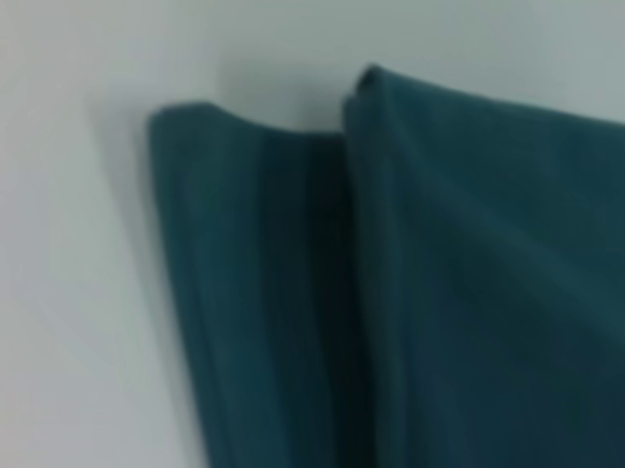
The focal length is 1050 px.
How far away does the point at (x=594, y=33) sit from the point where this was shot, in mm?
329 millimeters
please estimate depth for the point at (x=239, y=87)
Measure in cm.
25.4 centimeters
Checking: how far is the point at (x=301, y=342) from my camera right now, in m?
0.228 meters
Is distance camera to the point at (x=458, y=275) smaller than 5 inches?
No
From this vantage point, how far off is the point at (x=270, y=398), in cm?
22.0 centimeters
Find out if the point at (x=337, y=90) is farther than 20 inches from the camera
No
